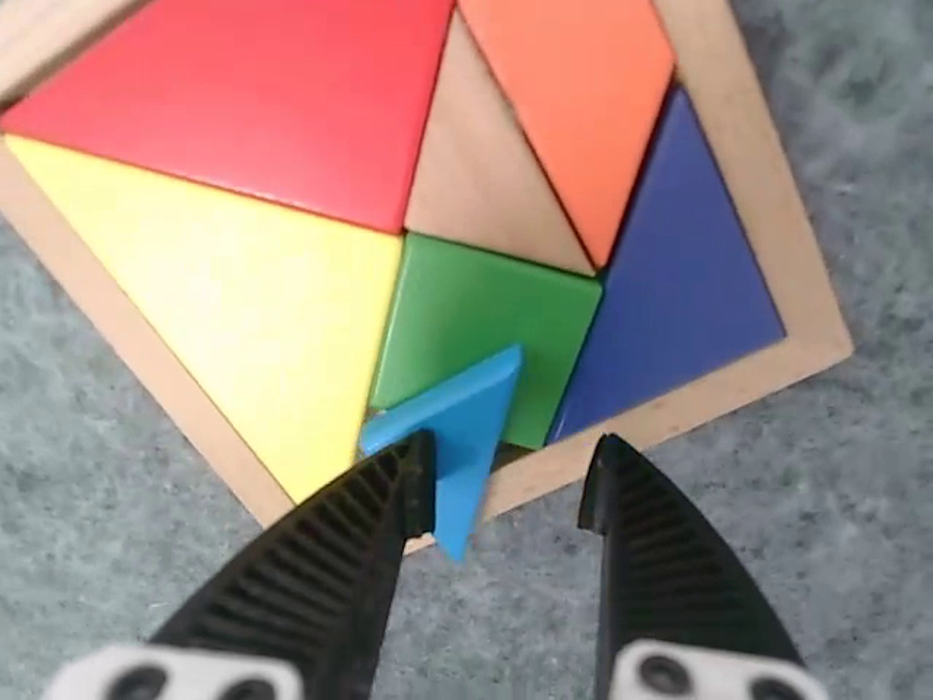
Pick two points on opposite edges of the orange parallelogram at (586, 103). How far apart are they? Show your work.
Physical size: about 2.5 cm
Endpoints: (526, 135), (672, 58)
Apparent size = sqrt((672 - 526)^2 + (135 - 58)^2) = 165 px
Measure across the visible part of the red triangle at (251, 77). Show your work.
Physical size: about 5.2 cm
Endpoints: (100, 41), (424, 118)
Apparent size = sqrt((424 - 100)^2 + (118 - 41)^2) = 333 px
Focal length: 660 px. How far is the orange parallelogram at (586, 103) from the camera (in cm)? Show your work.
Distance = focal length * physical size / apparent size = 660 * 2.5 / 165 = 10.0 cm
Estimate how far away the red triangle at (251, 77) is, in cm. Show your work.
Distance = focal length * physical size / apparent size = 660 * 5.2 / 333 = 10.3 cm
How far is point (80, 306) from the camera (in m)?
0.121
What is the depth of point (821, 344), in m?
0.121
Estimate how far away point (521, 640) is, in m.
0.157
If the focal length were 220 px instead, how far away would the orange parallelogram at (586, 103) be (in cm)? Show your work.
Distance = focal length * physical size / apparent size = 220 * 2.5 / 165 = 3.3 cm
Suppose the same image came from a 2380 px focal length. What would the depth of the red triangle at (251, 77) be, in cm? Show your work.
Distance = focal length * physical size / apparent size = 2380 * 5.2 / 333 = 37.2 cm
